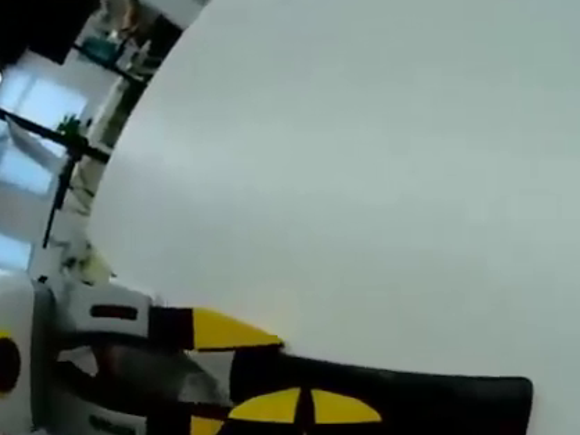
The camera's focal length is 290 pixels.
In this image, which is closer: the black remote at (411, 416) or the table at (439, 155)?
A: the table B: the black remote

B

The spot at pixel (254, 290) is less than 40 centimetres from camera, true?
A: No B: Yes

B

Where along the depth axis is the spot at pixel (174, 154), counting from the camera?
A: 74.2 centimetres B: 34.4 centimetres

B

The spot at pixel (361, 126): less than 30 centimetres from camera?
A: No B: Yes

B

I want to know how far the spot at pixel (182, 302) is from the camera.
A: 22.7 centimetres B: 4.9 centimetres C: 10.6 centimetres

A

